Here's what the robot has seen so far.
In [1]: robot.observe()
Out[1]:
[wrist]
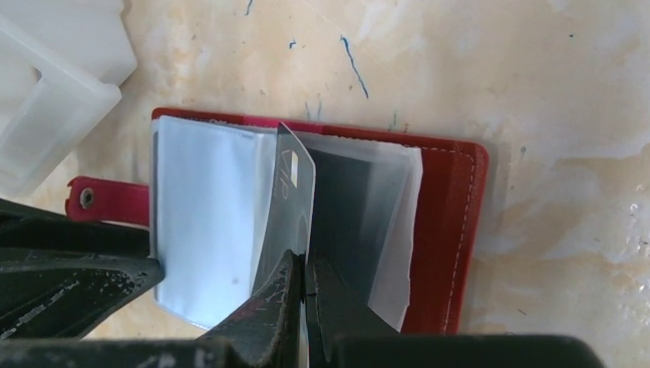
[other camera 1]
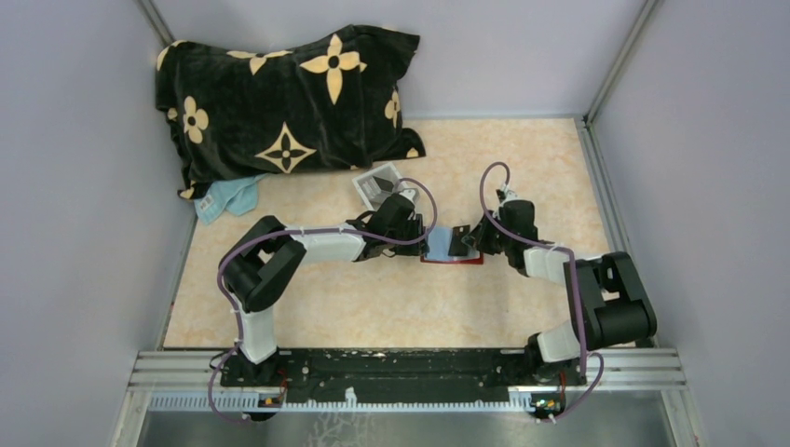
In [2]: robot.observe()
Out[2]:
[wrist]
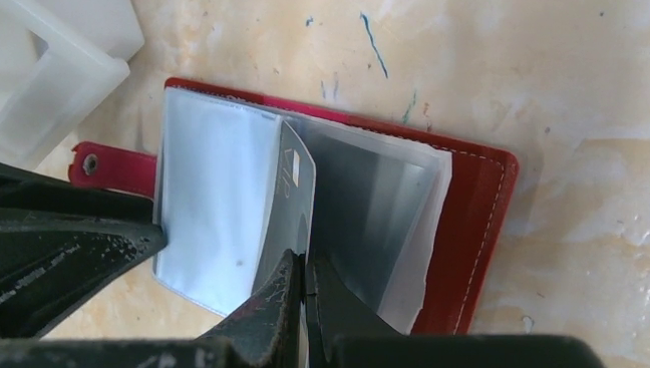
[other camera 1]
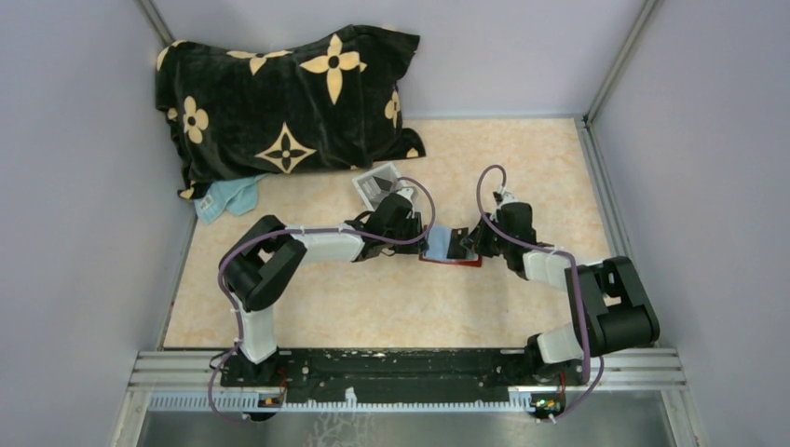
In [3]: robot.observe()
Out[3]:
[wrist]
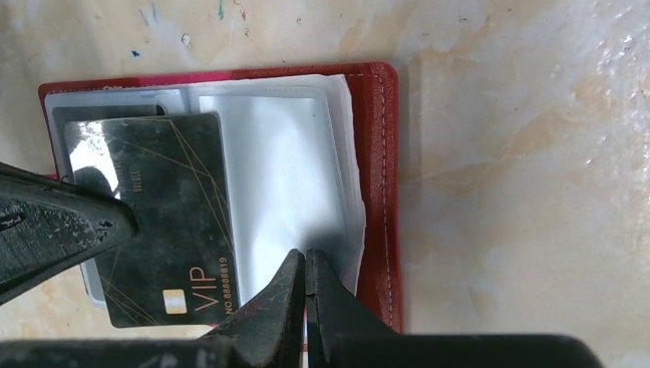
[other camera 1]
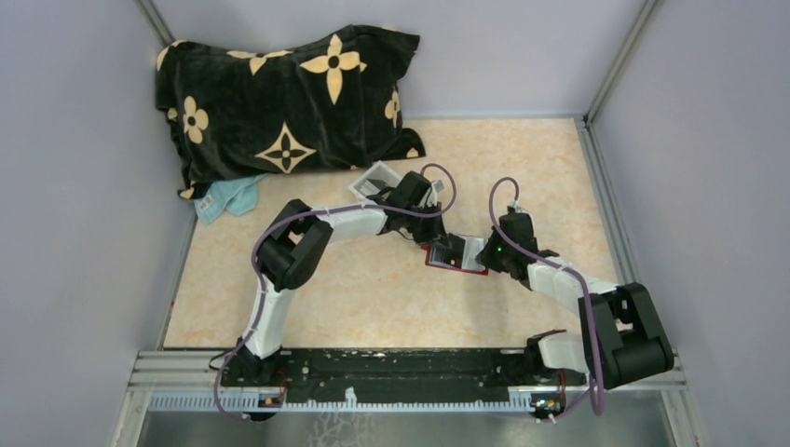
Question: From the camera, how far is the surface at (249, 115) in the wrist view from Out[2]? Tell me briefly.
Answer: 169 millimeters or so.

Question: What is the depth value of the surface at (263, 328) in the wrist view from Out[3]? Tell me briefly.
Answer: Approximately 80 millimeters.

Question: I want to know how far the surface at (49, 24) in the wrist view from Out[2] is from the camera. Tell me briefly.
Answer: Looks like 167 millimeters.

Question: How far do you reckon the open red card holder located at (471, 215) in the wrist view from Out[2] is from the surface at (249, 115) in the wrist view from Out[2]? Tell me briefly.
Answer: Estimated: 90 millimeters.

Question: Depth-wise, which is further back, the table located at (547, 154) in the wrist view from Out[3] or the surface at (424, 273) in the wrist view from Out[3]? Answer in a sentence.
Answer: The farther one is the surface at (424, 273) in the wrist view from Out[3].

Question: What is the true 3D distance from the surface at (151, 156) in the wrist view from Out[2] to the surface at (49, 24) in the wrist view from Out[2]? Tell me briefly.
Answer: Straight line: 69 millimeters.

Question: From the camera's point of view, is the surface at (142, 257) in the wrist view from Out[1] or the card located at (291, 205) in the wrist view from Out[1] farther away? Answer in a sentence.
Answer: The surface at (142, 257) in the wrist view from Out[1], it's more distant.

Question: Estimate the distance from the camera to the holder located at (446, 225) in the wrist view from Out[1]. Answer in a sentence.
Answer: The holder located at (446, 225) in the wrist view from Out[1] sits about 139 millimeters away.

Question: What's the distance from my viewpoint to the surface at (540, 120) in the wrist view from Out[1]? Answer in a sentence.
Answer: It's roughly 124 millimeters from the lens.

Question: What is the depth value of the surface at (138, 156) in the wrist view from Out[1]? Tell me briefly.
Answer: 231 millimeters or so.

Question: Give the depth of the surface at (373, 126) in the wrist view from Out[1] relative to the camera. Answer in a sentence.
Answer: It's about 153 millimeters away.

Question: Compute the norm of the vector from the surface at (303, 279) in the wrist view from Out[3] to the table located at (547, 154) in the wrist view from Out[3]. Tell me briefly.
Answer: approx 74 millimeters

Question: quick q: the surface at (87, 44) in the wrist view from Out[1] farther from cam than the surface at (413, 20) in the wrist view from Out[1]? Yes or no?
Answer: Yes.

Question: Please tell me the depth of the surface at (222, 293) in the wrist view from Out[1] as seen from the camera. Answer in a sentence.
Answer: The camera is 187 millimeters from the surface at (222, 293) in the wrist view from Out[1].

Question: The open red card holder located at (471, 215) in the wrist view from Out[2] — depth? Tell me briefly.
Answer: Close to 136 millimeters.

